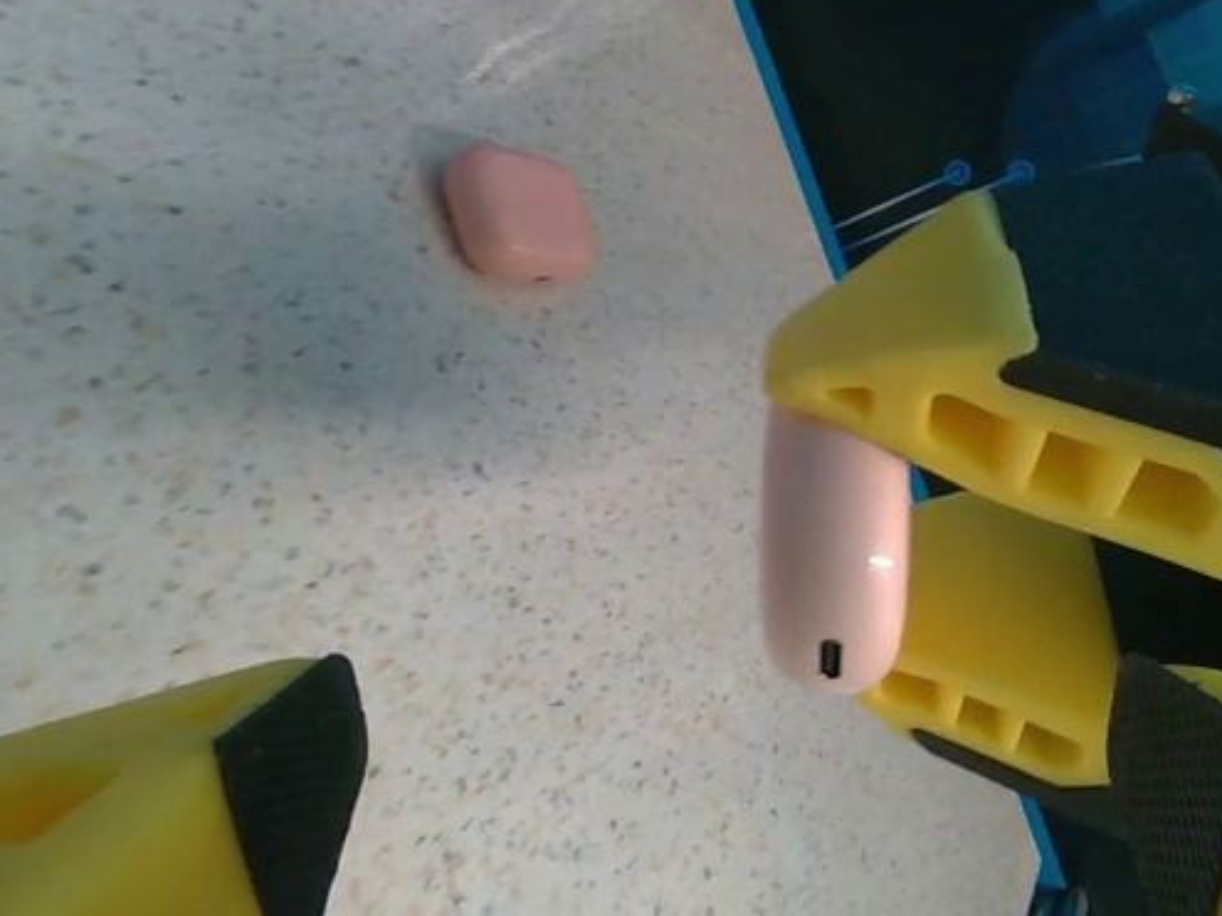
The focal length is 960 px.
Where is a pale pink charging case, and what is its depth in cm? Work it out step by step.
Pixel: (835, 492)
Opposite edges: (829, 689), (840, 430)
Size in pixels = √((840 - 829)² + (689 - 430)²) = 259 px
Physical size ≈ 3.4 cm
Distance from the camera = focal length · physical size / size in pixels = 960 · 3.4 / 259 = 12.6 cm
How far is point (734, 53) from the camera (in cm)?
62.5
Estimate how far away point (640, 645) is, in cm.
30.8
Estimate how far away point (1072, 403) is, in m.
0.109
